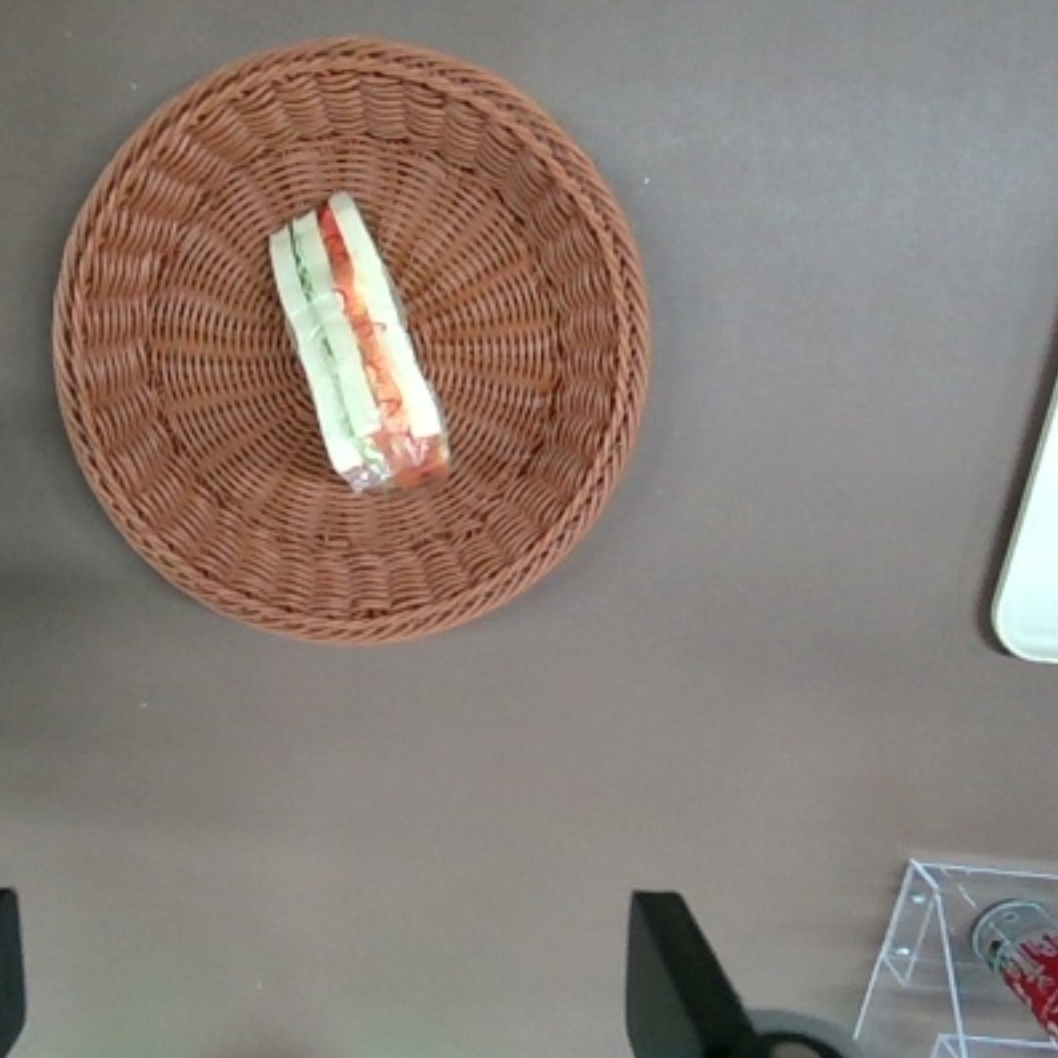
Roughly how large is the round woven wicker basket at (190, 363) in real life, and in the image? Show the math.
Real span ≈ 28.9 cm
Opposite edges: (140, 131), (562, 553)
Span in pixels = sqrt((562 - 140)^2 + (553 - 131)^2) = 597 px
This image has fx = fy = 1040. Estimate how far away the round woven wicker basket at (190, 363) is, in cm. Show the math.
Distance = focal length * real span / span in pixels = 1040 * 28.9 / 597 = 50.3 cm
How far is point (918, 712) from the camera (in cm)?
63.3
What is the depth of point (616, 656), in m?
0.616
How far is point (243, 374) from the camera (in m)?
0.549
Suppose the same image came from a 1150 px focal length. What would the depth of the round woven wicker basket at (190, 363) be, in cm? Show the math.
Distance = focal length * real span / span in pixels = 1150 * 28.9 / 597 = 55.7 cm
